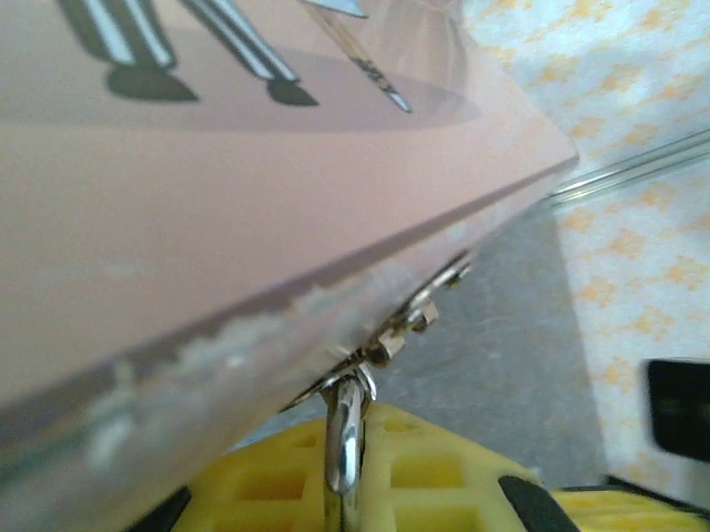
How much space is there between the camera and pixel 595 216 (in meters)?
0.79

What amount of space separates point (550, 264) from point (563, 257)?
174mm

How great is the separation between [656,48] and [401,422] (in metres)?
0.70

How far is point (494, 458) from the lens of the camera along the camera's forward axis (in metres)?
0.07

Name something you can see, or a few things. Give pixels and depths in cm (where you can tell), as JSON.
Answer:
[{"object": "padlock", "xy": [346, 441], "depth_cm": 7.2}, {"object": "pink tin", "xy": [223, 223]}]

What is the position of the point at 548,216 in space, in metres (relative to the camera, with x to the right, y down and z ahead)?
(0.343, -0.087, 0.748)

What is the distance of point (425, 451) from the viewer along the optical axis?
7.1cm

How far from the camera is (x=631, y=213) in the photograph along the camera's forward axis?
751 millimetres

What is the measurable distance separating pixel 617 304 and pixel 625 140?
273 millimetres

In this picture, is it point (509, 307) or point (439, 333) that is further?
point (509, 307)

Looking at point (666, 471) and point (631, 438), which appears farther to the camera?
point (631, 438)

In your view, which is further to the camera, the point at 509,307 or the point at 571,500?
the point at 509,307

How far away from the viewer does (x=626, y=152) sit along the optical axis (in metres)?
0.74

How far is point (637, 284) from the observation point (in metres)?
0.71

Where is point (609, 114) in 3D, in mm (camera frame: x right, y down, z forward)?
(403, -236, 669)

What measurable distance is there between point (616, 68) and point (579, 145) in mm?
154

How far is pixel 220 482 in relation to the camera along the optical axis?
63 millimetres

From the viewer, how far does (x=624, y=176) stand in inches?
29.91
